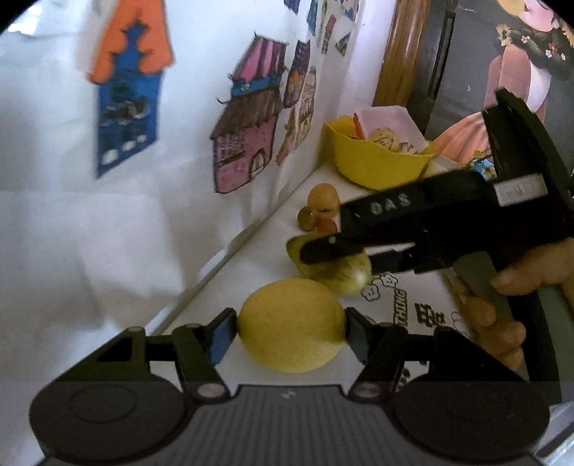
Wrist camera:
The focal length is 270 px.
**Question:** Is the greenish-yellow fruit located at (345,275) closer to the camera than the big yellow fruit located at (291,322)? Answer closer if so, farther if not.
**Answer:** Farther

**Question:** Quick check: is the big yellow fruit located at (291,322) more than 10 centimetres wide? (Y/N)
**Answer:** N

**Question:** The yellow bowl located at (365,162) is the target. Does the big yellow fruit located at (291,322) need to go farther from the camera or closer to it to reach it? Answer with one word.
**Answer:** Farther

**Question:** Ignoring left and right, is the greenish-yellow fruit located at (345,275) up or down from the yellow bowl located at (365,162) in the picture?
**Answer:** Down

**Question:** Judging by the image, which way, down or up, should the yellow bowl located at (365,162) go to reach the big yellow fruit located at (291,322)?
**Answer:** Down

